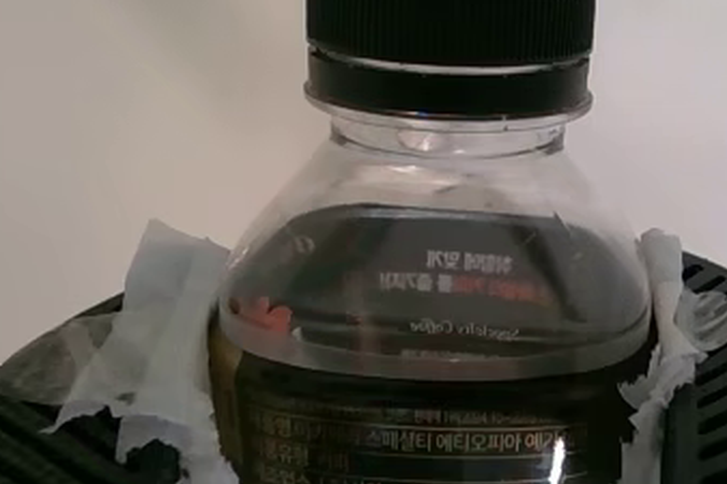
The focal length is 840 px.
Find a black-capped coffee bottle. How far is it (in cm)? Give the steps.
Position in the image: (444, 457)
Endpoints: (209, 364), (652, 364)
Apparent span = 652 - 209 = 443 px
Actual span ≈ 5.3 cm
Depth = focal length × actual span / apparent span = 840 × 5.3 / 443 = 10.0 cm
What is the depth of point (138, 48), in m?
0.421
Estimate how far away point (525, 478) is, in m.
0.095
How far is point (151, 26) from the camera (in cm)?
42.3
